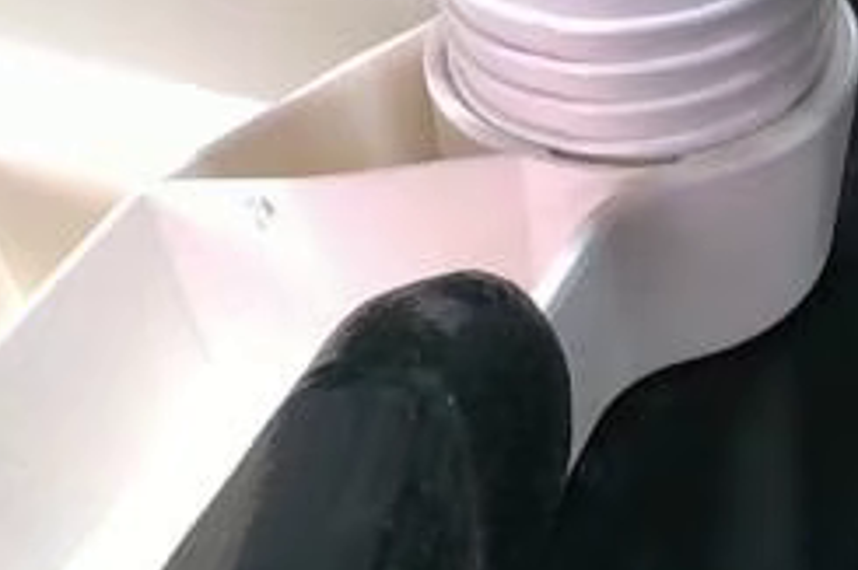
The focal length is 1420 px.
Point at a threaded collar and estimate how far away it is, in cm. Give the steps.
Pixel: (642, 57)
Opposite edges: (429, 75), (839, 25)
Span in pixels = √((839 - 429)² + (75 - 25)²) = 413 px
Physical span ≈ 4.9 cm
Distance from the camera = focal length × physical span / span in pixels = 1420 × 4.9 / 413 = 16.8 cm
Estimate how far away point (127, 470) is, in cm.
16.8
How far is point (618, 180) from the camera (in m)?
0.163
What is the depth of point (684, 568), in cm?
17.5
